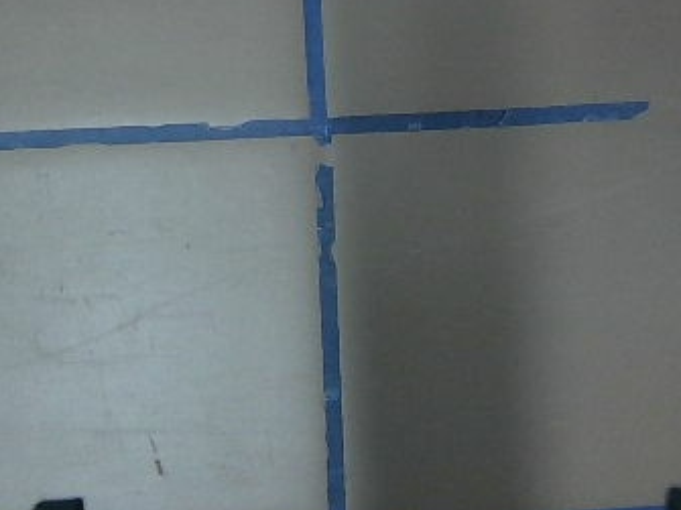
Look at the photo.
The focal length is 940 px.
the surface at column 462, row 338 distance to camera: 55 cm
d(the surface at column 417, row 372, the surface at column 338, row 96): 17 cm
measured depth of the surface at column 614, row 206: 54 cm
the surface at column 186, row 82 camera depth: 52 cm
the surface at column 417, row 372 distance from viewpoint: 55 cm
